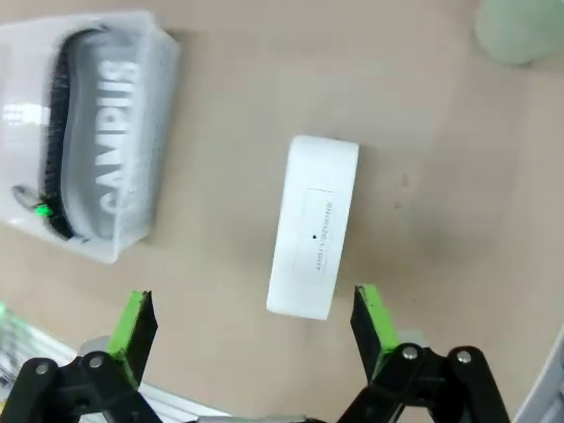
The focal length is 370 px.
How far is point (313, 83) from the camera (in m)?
0.311
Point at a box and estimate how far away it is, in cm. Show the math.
Position in the image: (317, 225)
Edge pixels: (298, 317), (326, 138)
Size in the image = sqrt((326 - 298)**2 + (317 - 138)**2) = 181 px
Physical size ~ 13.1 cm
Distance = focal length * physical size / size in the image = 370 * 13.1 / 181 = 26.8 cm
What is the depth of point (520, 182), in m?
0.258
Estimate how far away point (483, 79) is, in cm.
26.1
